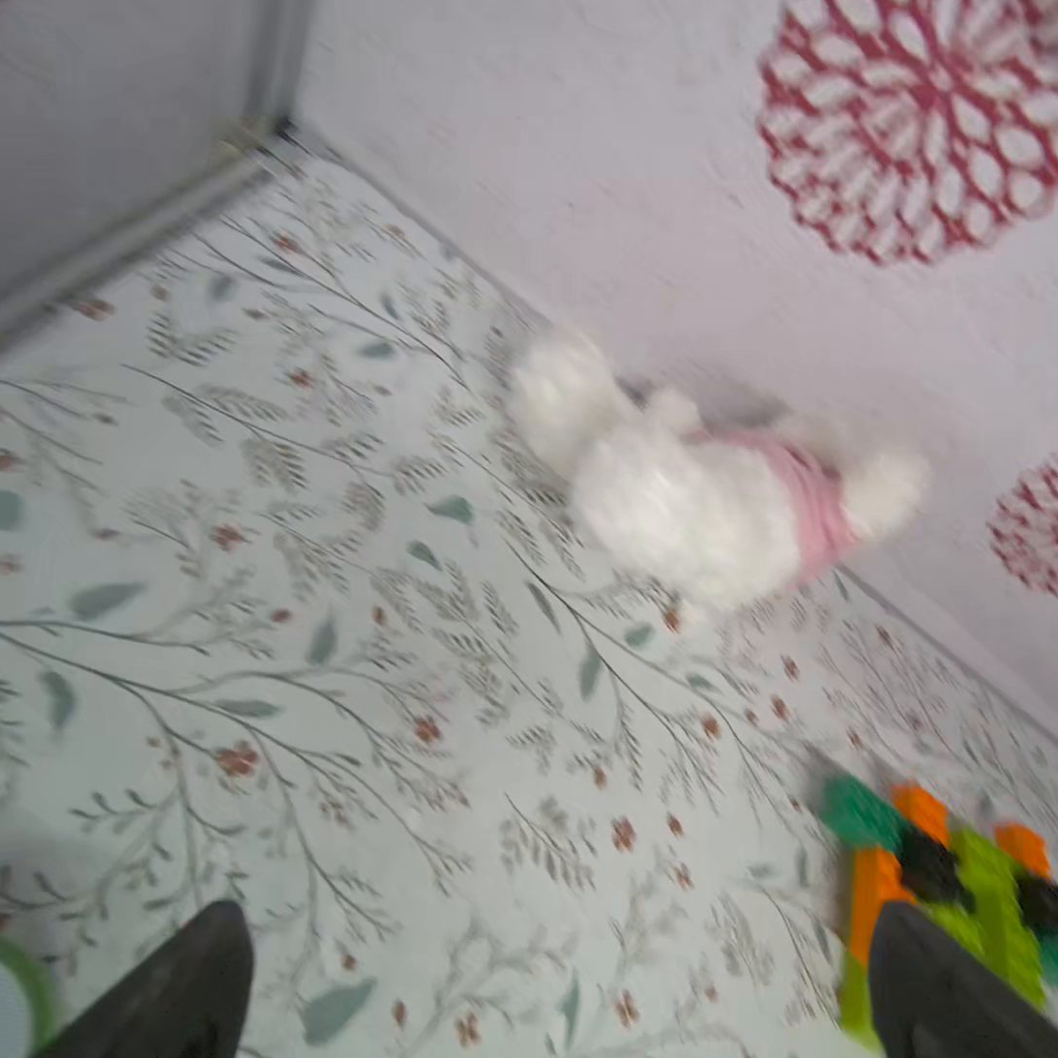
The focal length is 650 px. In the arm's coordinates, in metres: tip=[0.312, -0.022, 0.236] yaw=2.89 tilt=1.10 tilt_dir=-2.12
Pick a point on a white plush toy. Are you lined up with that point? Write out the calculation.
White plush toy: at (732, 514)
Spot straight below the gripper: (282, 972)
Gap right in the picture ≈ 0.179 m
Gap up in the picture ≈ 0.212 m
Picture right, in the arm's axes = (cos(yaw), sin(yaw)) = (cos(2.89), sin(2.89)) = (-0.969, 0.249)
Picture up, in the arm's axes = (-sin(yaw), cos(yaw)) = (-0.249, -0.969)
Move = gap right × picture right + gap up × picture up = 0.179 × (-0.969, 0.249) + 0.212 × (-0.249, -0.969) = (-0.226, -0.161) m
Target = tip + move = (0.312, -0.022) + (-0.226, -0.161) = (0.086, -0.183) m
Distance to move = √((-0.226)² + (-0.161)²) = 0.277 m
Lined up (within 0.02 m)? 0.277 ≥ 0.02, so no
